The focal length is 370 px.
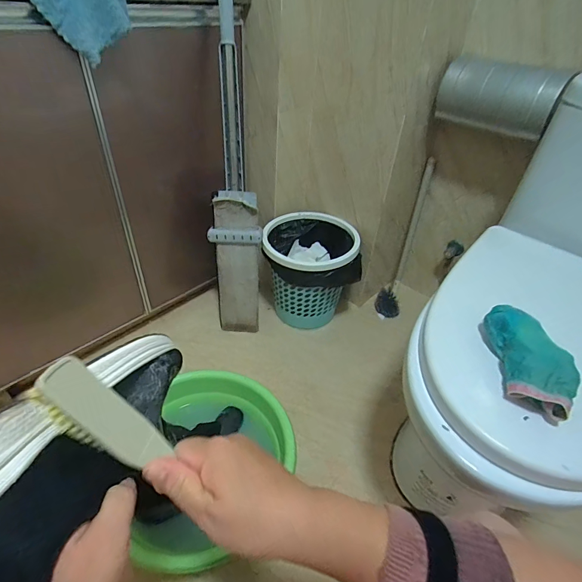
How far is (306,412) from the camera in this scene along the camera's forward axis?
85.3 cm

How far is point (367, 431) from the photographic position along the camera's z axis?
85.7 cm

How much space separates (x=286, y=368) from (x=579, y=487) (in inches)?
24.34

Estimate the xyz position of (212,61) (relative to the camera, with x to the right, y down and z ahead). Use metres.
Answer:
(-0.184, -0.538, 0.857)

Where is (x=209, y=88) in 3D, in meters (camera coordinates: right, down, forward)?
(-0.199, -0.496, 0.892)

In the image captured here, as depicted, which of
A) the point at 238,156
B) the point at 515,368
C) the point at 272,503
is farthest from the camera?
the point at 238,156

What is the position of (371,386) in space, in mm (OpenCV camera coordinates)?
(215, 254, 968)

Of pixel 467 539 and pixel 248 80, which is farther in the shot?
pixel 248 80

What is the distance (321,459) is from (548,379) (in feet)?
1.610

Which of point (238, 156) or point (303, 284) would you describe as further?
point (303, 284)

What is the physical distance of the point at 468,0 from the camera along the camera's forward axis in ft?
2.574

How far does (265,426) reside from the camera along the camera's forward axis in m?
0.770

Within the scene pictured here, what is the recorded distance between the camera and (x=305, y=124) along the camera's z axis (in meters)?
0.991

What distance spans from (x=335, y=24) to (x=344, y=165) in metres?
0.312

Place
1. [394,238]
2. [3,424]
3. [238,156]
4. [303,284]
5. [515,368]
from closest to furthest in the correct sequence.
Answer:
1. [3,424]
2. [515,368]
3. [238,156]
4. [303,284]
5. [394,238]

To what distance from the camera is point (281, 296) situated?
1034mm

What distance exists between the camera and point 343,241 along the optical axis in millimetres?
1104

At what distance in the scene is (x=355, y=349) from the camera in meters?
1.048

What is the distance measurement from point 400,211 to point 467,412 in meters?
0.689

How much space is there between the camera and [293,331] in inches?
41.71

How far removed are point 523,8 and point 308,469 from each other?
104.1cm

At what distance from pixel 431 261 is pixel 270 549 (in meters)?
1.058

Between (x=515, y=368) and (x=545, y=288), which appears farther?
(x=545, y=288)
